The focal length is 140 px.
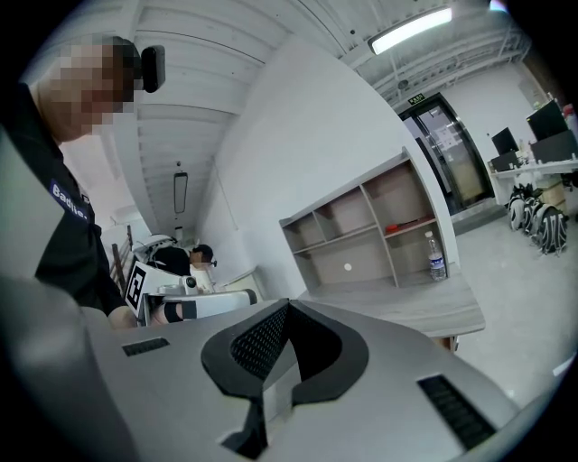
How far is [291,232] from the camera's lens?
1023 mm

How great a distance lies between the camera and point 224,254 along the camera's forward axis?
237.5cm

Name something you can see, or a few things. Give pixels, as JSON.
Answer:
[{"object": "water bottle", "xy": [436, 255]}]

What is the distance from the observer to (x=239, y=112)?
1.23 meters

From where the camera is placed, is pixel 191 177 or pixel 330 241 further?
pixel 191 177

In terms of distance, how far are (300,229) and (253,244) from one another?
2.447 ft

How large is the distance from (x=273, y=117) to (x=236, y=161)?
715mm

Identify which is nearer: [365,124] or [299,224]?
[365,124]

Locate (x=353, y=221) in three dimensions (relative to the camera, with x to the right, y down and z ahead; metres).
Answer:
(0.381, -0.060, 0.760)

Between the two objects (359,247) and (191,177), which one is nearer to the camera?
(359,247)

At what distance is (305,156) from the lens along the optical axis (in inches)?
33.98

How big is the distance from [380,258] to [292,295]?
93.4cm

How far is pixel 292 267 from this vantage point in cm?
121.2

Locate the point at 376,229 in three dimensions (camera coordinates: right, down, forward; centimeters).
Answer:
(48.3, -1.1, 68.1)

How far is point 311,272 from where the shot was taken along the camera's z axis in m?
1.02

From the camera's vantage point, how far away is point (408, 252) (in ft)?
1.89

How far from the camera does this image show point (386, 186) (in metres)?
0.59

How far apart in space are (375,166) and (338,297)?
2.492ft
